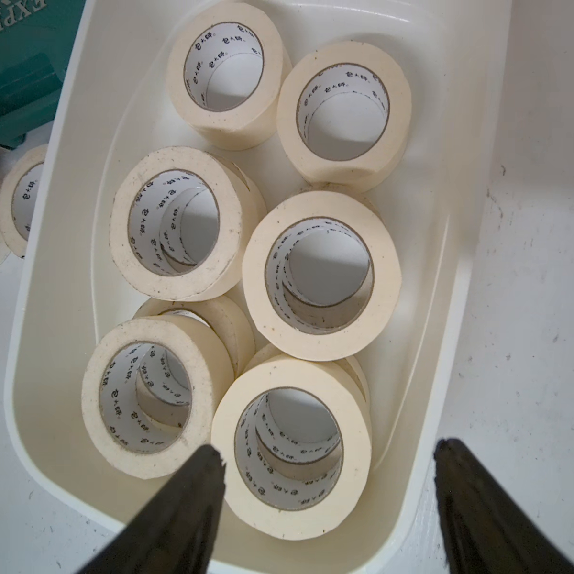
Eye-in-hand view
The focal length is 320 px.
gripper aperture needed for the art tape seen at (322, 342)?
11.6 cm
